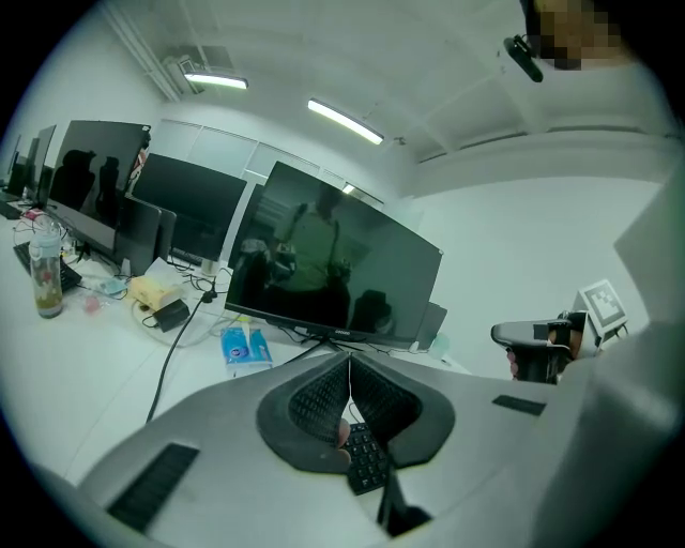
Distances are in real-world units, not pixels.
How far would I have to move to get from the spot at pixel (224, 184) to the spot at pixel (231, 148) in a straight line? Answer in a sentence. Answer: That's roughly 239.1 cm.
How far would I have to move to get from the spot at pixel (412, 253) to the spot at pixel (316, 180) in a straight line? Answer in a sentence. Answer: That's roughly 35.9 cm.
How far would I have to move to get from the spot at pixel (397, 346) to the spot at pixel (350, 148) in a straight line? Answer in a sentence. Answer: That's roughly 295.8 cm.
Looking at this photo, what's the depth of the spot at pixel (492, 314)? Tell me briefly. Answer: 116.5 cm, roughly.
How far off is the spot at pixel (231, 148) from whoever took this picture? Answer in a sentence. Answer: The spot at pixel (231, 148) sits about 184.1 cm away.
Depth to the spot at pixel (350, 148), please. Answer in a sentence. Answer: I'd say 234.0 cm.
